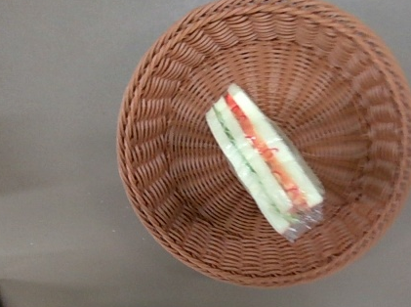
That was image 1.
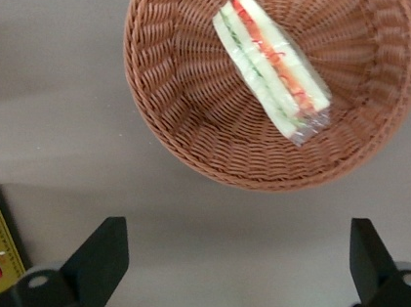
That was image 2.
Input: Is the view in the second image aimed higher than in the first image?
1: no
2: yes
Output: 1: no
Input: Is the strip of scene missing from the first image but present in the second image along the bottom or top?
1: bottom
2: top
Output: 1: bottom
